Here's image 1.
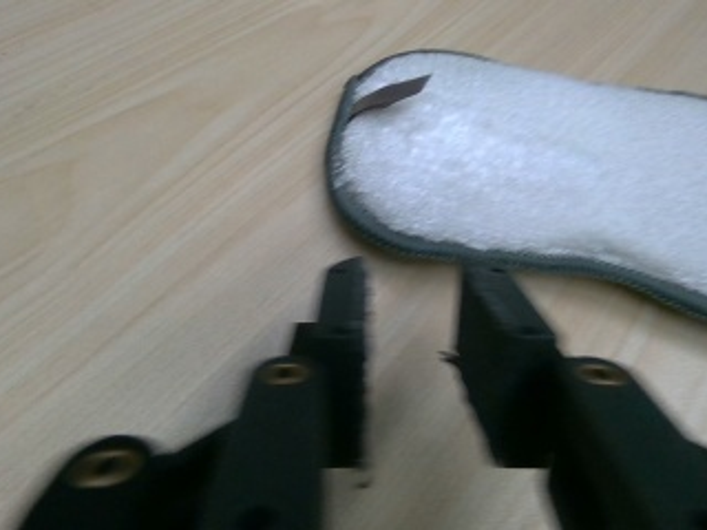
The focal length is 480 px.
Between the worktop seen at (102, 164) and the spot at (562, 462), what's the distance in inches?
6.4 inches

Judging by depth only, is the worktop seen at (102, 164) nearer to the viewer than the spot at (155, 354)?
no

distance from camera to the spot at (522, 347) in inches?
2.9 inches

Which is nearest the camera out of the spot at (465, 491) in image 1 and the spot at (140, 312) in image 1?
the spot at (465, 491) in image 1

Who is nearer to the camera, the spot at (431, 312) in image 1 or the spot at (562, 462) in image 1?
the spot at (562, 462) in image 1

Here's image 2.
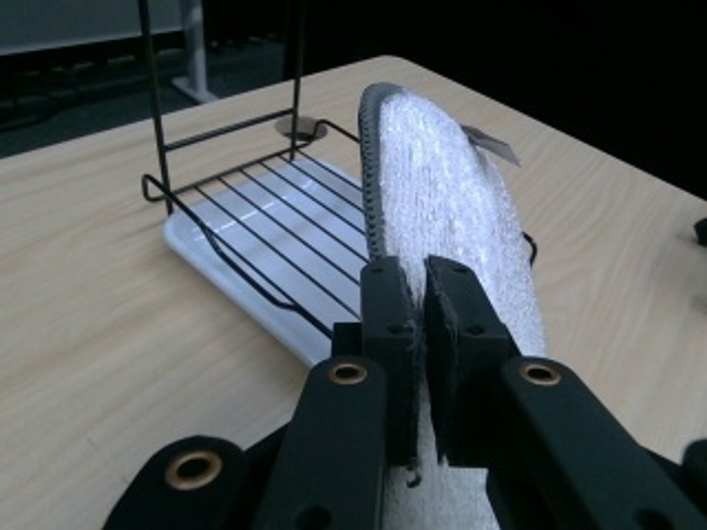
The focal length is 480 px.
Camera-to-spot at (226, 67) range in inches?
83.7 inches

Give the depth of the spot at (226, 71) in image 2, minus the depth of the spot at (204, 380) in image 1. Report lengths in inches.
77.2 inches

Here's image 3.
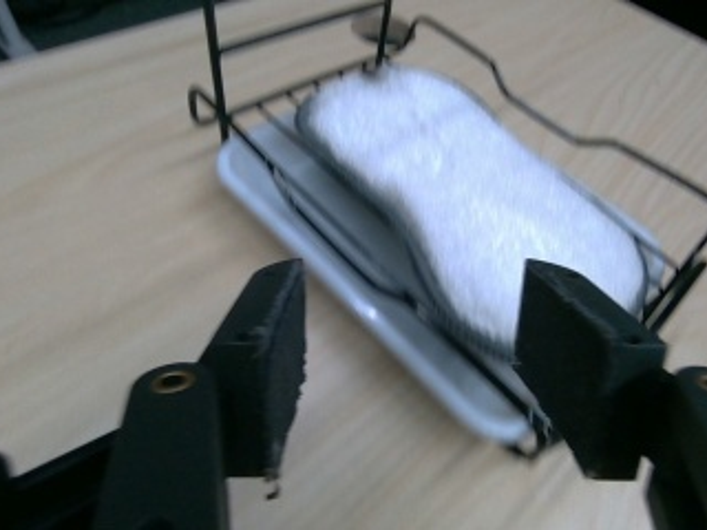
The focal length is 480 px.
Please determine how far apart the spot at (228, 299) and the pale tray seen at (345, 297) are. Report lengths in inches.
2.1 inches

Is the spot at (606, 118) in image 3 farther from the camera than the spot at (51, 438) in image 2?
yes

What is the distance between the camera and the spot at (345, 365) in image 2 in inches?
2.8 inches

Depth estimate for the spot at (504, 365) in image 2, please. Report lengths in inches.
2.9 inches

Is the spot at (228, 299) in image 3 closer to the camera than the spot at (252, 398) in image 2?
yes

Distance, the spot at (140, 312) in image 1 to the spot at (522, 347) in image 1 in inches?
4.3 inches

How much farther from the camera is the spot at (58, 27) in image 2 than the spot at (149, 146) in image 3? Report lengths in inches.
45.4 inches

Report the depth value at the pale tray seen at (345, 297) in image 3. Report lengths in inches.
7.6 inches

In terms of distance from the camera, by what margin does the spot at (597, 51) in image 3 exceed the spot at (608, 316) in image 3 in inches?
11.9 inches

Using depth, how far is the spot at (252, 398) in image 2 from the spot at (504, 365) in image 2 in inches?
7.6 inches

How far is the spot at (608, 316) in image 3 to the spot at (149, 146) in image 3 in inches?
9.6 inches

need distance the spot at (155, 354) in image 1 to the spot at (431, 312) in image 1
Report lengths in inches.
3.1 inches

